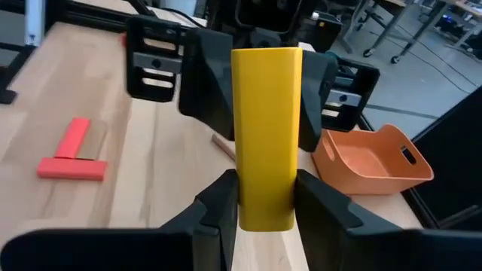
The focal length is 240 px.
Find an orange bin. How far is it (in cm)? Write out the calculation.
Position in the image: (369, 162)
Edges: (315, 165), (421, 156)
Apparent size = sqrt((421 - 315)^2 + (165 - 156)^2) = 106 px
True size: about 21.2 cm
Distance = focal length * true size / apparent size = 240 * 21.2 / 106 = 48.0 cm
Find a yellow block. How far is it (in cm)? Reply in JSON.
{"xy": [266, 67], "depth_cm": 8.3}
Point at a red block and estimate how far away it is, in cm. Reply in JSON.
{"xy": [71, 143], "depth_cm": 33.6}
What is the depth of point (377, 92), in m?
2.799
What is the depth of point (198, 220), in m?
0.061
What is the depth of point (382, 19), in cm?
357.6
